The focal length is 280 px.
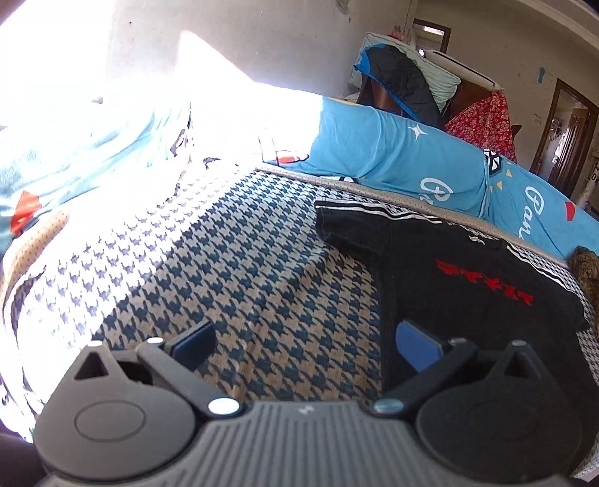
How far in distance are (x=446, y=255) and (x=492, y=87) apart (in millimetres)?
1226

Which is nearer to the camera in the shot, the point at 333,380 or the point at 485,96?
the point at 333,380

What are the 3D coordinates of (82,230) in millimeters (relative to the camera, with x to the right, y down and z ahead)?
(-284, -35, 268)

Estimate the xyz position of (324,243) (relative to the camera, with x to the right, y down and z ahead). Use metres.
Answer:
(0.025, -0.021, 0.385)

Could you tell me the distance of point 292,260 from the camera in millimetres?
342

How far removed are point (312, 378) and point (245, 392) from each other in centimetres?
5.9

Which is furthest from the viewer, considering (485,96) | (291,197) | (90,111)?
(485,96)

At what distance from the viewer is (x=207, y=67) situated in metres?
0.65

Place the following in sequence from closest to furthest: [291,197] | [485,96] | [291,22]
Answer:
[291,197], [291,22], [485,96]

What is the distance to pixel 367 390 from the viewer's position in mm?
221

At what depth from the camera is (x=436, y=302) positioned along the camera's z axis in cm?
32.7

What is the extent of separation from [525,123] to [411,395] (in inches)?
169.86

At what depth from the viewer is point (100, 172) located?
0.31 meters

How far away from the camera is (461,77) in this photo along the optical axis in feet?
3.38

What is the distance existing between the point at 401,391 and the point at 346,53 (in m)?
1.73

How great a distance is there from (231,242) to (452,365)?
0.30m

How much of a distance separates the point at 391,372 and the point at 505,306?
0.845ft

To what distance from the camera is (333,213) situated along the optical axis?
425 millimetres

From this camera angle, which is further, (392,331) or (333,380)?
(392,331)

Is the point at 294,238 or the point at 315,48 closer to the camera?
the point at 294,238

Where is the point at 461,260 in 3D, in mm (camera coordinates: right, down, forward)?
(259, 3, 415)

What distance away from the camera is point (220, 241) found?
1.103ft

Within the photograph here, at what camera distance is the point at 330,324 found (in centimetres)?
27.3
